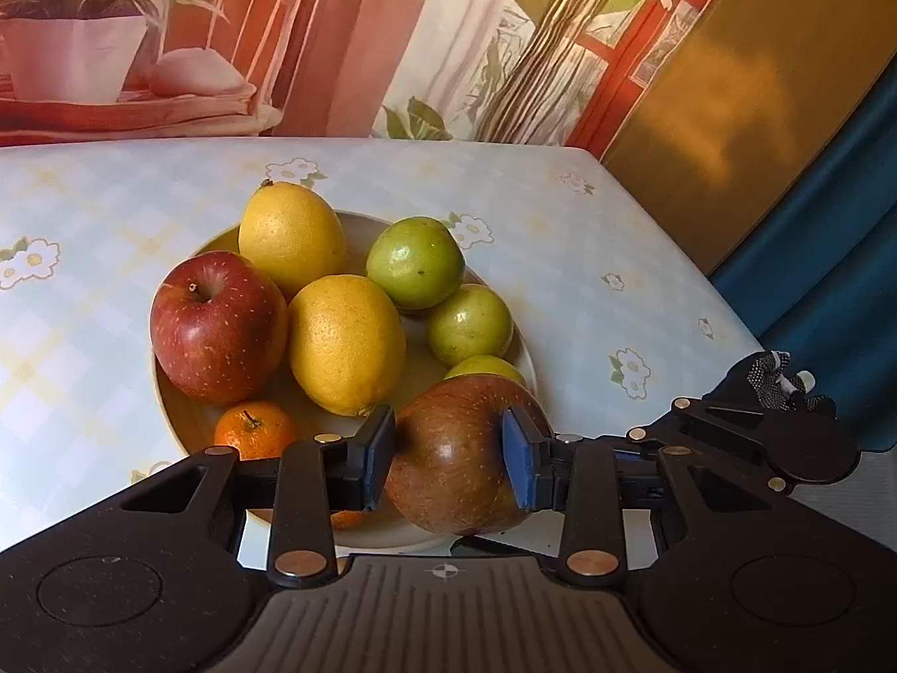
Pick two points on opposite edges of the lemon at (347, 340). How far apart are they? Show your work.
Actual size ~ 6.1 cm
Opposite edges: (347, 274), (347, 416)
Size in pixels = 416 - 274 = 142 px
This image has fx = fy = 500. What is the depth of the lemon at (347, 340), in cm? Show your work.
Distance from the camera = focal length * actual size / size in pixels = 500 * 6.1 / 142 = 21.5 cm
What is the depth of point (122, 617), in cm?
4.2
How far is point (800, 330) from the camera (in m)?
0.625
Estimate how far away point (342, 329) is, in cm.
20.1
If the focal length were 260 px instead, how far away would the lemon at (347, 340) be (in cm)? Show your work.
Distance from the camera = focal length * actual size / size in pixels = 260 * 6.1 / 142 = 11.2 cm
